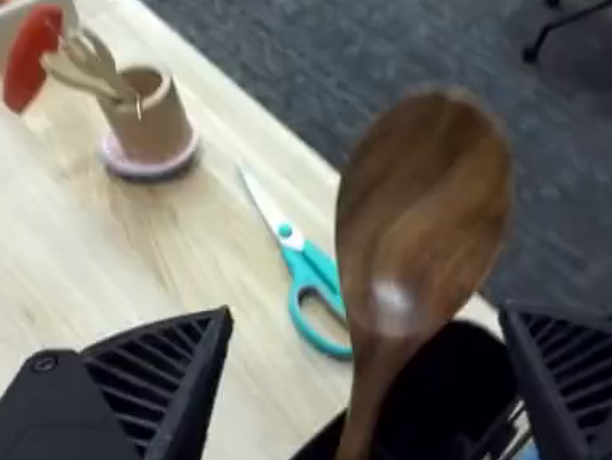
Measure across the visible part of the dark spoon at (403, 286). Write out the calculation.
Actual span ≈ 5.6 cm
Opposite edges: (340, 285), (479, 288)
Apparent span = √((479 − 340)² + (288 − 285)²) = 139 px
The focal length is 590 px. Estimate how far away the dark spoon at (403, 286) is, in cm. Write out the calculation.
Depth = focal length × actual span ÷ apparent span = 590 × 5.6 ÷ 139 = 23.8 cm
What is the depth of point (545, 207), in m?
1.740
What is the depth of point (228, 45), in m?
2.066
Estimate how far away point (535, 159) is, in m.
1.862
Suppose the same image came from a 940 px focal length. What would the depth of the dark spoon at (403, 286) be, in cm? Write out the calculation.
Depth = focal length × actual span ÷ apparent span = 940 × 5.6 ÷ 139 = 37.9 cm
